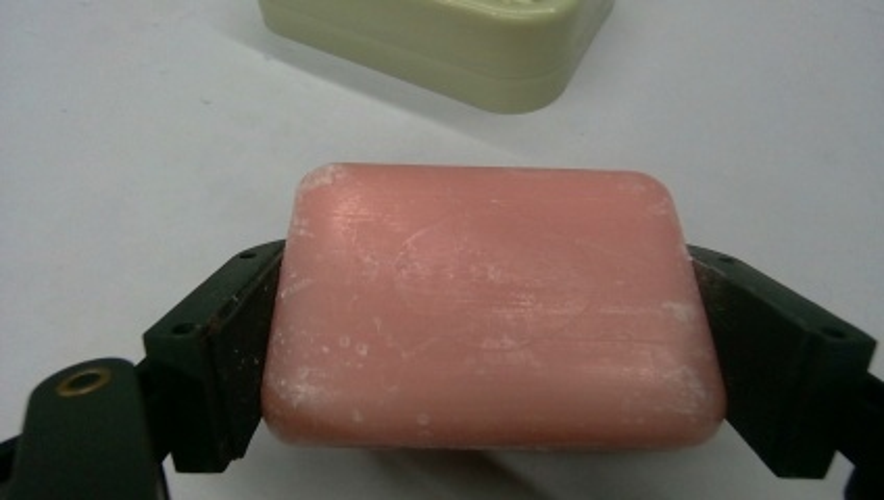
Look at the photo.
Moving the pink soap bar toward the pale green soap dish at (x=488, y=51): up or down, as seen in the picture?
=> up
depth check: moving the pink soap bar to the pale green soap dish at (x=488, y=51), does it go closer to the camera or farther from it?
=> farther
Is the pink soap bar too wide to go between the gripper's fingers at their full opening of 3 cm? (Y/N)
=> Y.
